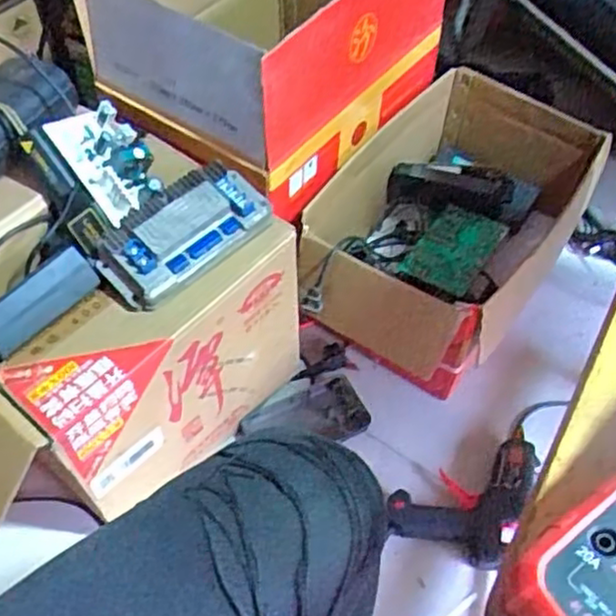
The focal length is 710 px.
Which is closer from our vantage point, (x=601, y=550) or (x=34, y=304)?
(x=601, y=550)

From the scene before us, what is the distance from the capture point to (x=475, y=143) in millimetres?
1065

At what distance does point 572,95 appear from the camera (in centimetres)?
121.9

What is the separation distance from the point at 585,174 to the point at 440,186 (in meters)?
0.191

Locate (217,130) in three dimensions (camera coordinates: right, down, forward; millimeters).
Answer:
(-106, -206, 830)

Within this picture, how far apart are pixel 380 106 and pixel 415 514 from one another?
52.1cm

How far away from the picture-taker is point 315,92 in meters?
0.790

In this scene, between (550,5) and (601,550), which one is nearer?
(601,550)

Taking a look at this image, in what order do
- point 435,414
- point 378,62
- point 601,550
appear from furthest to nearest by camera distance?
1. point 435,414
2. point 378,62
3. point 601,550

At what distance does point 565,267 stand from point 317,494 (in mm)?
768

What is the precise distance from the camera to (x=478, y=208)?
3.364ft

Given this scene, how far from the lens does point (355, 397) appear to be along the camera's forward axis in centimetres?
92.7

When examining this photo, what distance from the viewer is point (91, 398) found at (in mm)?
626

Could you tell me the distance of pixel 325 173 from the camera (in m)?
0.942

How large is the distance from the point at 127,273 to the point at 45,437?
172mm

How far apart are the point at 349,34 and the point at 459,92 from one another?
0.300m

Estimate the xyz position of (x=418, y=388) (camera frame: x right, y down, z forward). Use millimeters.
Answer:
(154, 114, 1002)

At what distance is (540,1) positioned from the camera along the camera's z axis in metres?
1.111

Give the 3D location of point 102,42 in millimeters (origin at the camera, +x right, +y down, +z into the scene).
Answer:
(-244, -314, 845)

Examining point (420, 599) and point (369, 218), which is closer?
point (420, 599)

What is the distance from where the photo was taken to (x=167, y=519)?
1.282 feet

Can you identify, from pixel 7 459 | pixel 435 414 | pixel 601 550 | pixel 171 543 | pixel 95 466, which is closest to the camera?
pixel 601 550

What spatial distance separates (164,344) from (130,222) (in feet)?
0.431
